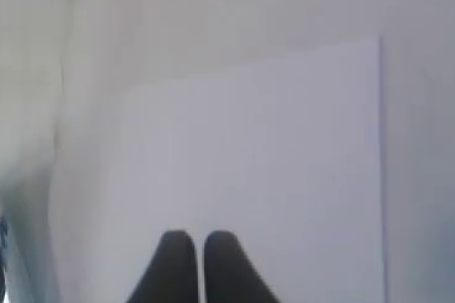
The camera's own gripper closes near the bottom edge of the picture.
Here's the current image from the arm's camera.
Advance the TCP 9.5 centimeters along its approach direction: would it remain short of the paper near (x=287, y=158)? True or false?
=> false
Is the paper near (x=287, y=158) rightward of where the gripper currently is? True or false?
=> true
